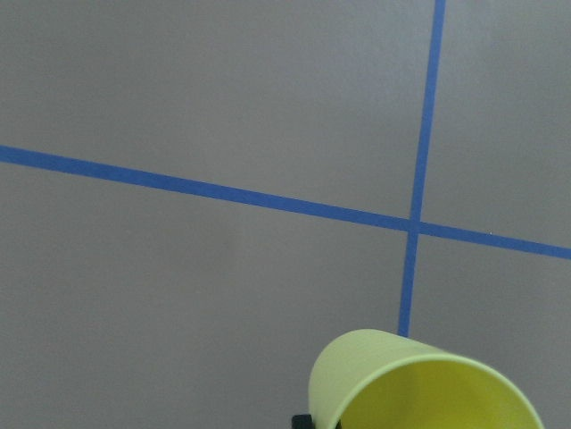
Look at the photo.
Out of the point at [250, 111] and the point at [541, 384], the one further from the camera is the point at [541, 384].
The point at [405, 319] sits 0.365m from the camera.
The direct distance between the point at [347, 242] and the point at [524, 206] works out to 0.190m.
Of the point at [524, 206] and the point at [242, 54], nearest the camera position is the point at [242, 54].
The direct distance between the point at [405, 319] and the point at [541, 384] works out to 0.160m.
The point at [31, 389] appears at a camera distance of 0.289m.
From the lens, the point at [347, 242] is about 0.356m away.
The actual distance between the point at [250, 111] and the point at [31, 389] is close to 0.260m.
